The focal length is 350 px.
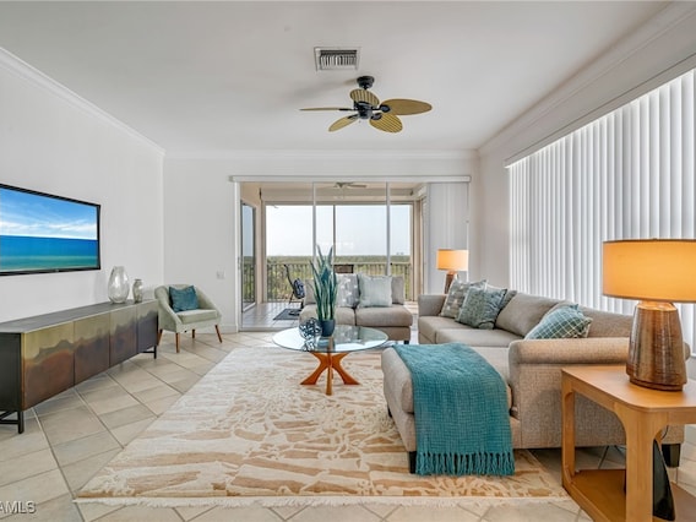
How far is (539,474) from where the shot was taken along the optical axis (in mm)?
1929

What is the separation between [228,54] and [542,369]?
307cm

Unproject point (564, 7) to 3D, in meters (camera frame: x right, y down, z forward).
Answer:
(1.37, -1.61, 2.27)

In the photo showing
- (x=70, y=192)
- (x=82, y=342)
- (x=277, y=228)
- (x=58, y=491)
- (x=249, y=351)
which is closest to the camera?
(x=58, y=491)

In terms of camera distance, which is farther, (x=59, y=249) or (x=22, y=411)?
(x=59, y=249)

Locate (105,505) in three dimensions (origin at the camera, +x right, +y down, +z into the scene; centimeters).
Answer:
(-116, 117, 168)

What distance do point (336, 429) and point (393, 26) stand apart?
276 centimetres

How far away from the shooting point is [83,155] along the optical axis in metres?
3.66

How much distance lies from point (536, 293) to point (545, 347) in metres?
2.46

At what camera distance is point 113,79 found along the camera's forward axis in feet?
10.2

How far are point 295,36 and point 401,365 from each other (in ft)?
7.80

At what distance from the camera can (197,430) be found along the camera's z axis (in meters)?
2.39

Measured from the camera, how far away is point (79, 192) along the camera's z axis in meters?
3.58

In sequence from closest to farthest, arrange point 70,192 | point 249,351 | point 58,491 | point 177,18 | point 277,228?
point 58,491 → point 177,18 → point 70,192 → point 249,351 → point 277,228

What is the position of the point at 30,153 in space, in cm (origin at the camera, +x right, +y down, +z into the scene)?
(-270, -91, 297)

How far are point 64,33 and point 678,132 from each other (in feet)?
13.7

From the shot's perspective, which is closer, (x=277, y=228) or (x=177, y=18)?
(x=177, y=18)

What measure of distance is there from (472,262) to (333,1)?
4388 mm

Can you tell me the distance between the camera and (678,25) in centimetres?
229

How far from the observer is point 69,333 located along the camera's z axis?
278cm

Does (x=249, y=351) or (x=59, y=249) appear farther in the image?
(x=249, y=351)

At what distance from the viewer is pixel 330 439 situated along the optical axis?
227cm

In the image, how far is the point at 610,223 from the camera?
2929mm
